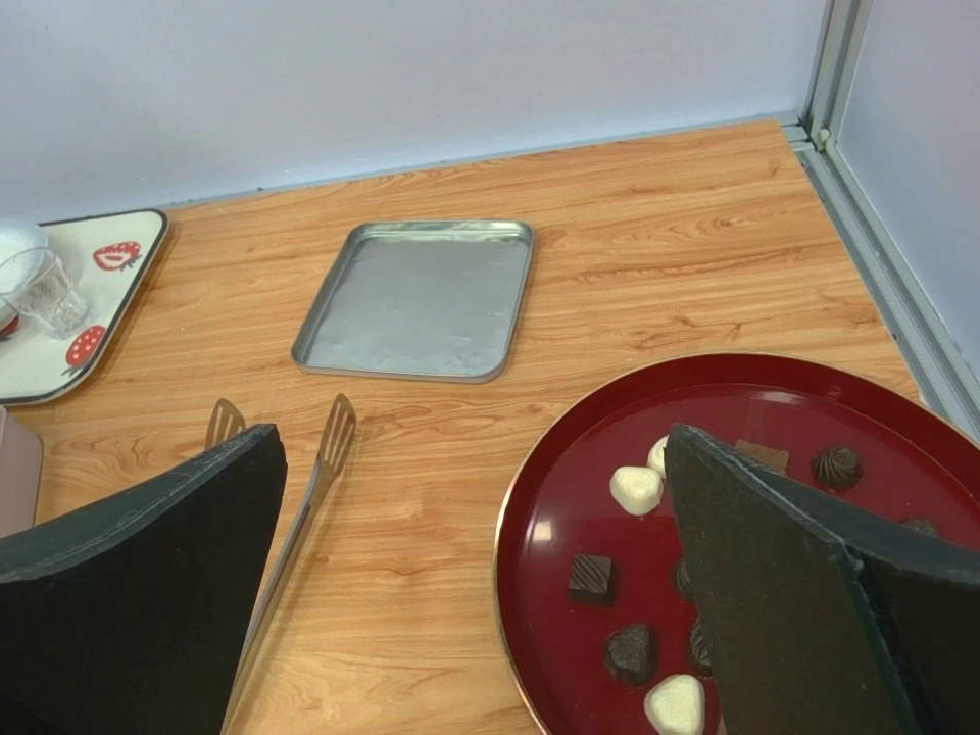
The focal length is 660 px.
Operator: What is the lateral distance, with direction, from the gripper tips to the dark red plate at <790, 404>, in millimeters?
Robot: Just about 217 mm right.
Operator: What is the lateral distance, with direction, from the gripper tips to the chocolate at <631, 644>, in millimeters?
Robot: Just about 85 mm right.
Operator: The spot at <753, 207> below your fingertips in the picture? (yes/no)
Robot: No.
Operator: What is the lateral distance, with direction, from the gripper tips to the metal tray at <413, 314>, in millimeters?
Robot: Just about 54 mm left.
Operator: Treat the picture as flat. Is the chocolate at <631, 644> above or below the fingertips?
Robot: The chocolate at <631, 644> appears below the fingertips in the picture.
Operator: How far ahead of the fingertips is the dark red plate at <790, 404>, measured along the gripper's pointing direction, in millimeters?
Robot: That'd be 185 mm.
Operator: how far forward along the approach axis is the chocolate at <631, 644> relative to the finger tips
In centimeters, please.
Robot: I'd say 2.8 cm.
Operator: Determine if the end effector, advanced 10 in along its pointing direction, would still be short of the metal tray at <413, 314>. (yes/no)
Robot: Yes
